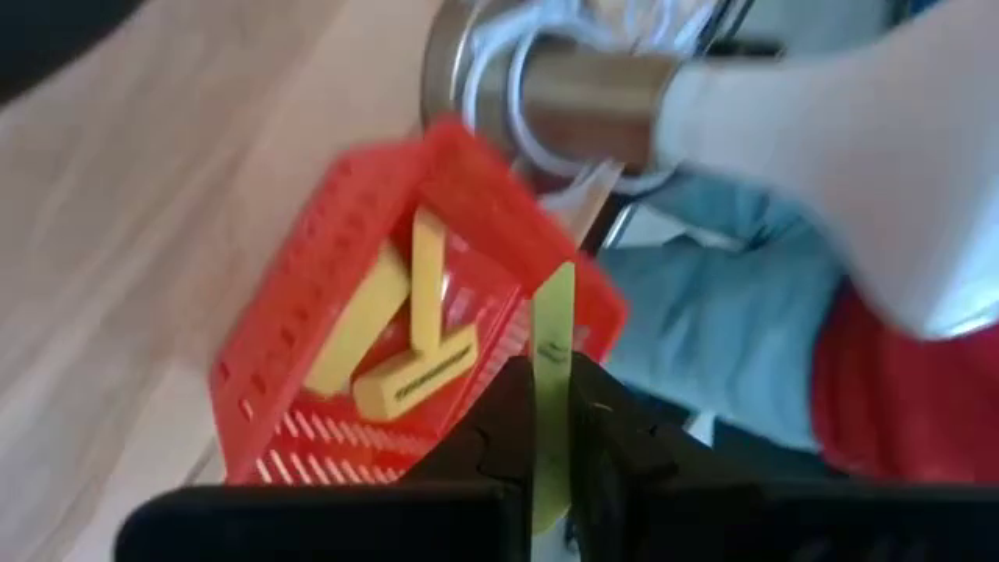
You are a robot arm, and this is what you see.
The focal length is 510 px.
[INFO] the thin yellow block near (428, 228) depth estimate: 19.1 centimeters
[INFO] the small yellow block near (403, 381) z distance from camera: 20.4 centimeters
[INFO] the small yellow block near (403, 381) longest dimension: 6.2 centimeters
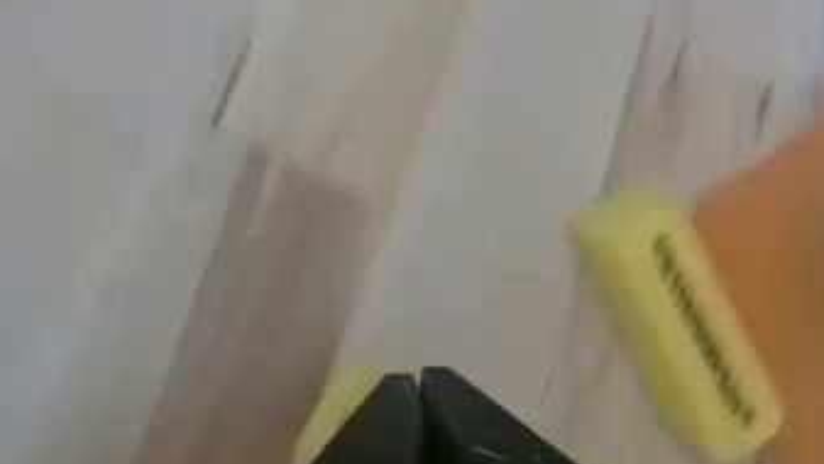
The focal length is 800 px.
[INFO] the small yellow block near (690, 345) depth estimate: 16.3 centimeters
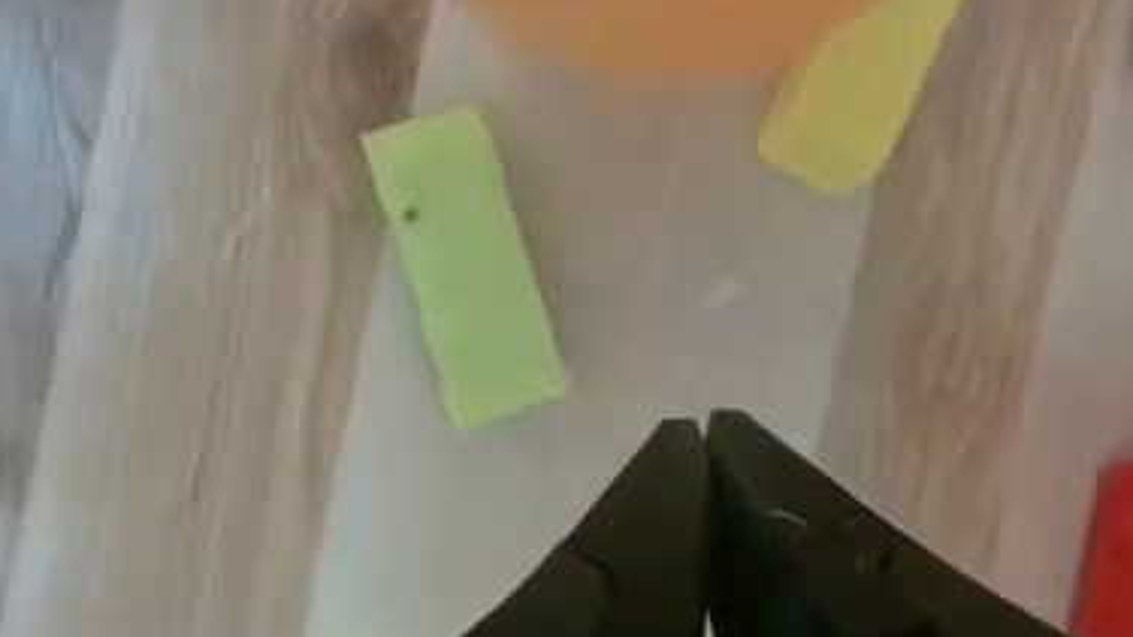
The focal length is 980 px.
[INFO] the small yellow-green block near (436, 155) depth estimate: 15.9 centimeters
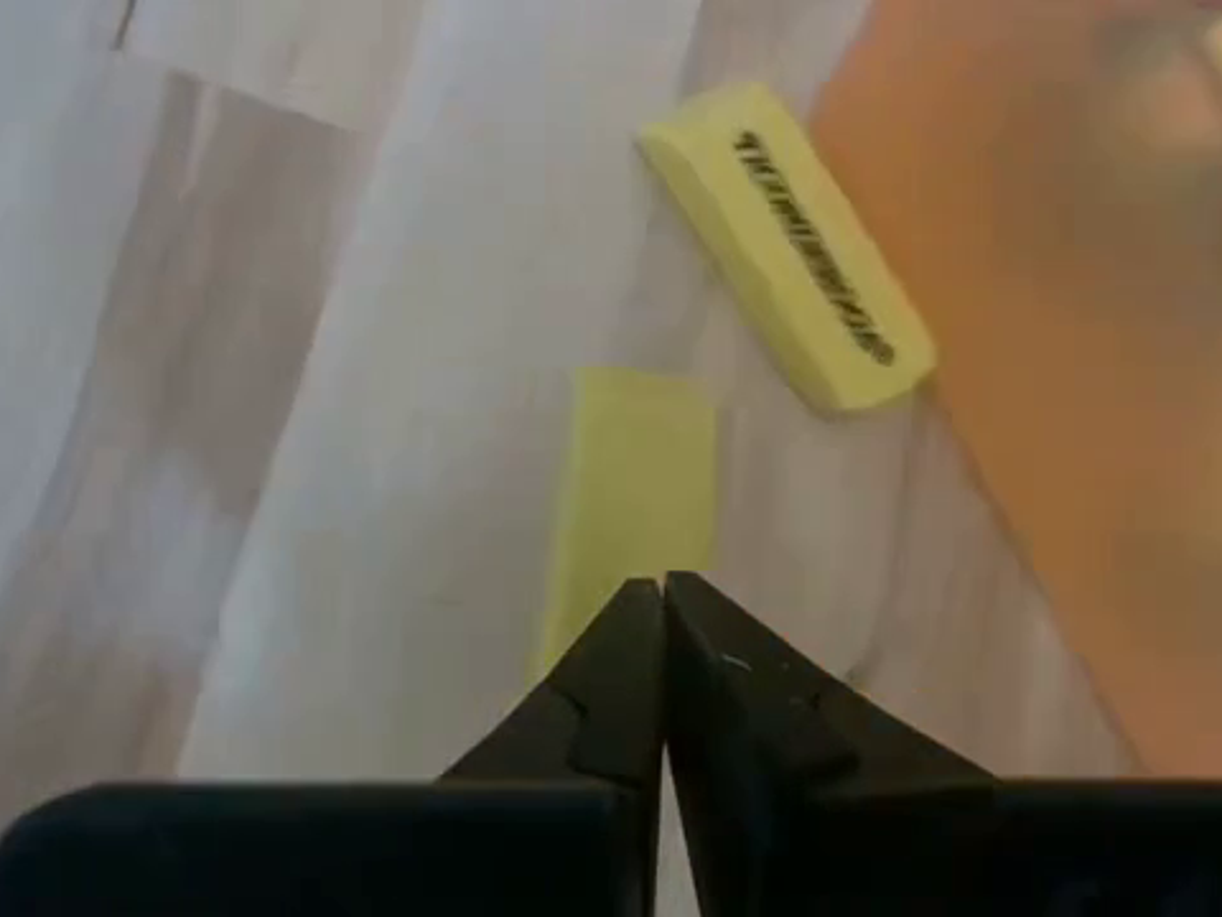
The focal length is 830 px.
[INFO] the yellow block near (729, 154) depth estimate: 12.9 centimeters
